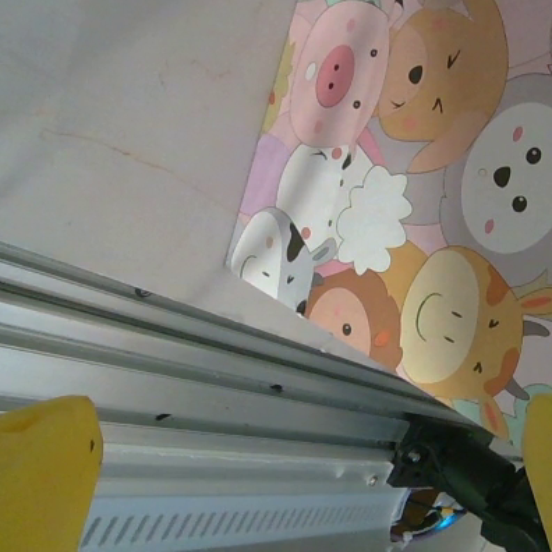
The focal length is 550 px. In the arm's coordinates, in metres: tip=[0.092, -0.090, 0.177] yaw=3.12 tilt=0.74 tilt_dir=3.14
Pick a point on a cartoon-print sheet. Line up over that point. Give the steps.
Cartoon-print sheet: at (498, 190)
Going straight down, the gripper lands at: (9, 176)
Offset right in the image ≈ 0.117 m
Offset up in the image ≈ 0.001 m
Image right, in the arm's axes = (cos(yaw), sin(yaw)) = (cos(3.12), sin(3.12)) = (-1.000, 0.022)
Image up, in the arm's axes = (-sin(yaw), cos(yaw)) = (-0.022, -1.000)
Move = offset right · image right + offset up · image up = 0.117 · (-1.000, 0.022) + 0.001 · (-0.022, -1.000) = (-0.117, 0.002) m
Goal = tip + move = (0.092, -0.090) + (-0.117, 0.002) = (-0.025, -0.088) m
Length of the move = √((-0.117)² + 0.002²) = 0.117 m
Already lined up (within 0.02 m)? 0.117 ≥ 0.02, so no
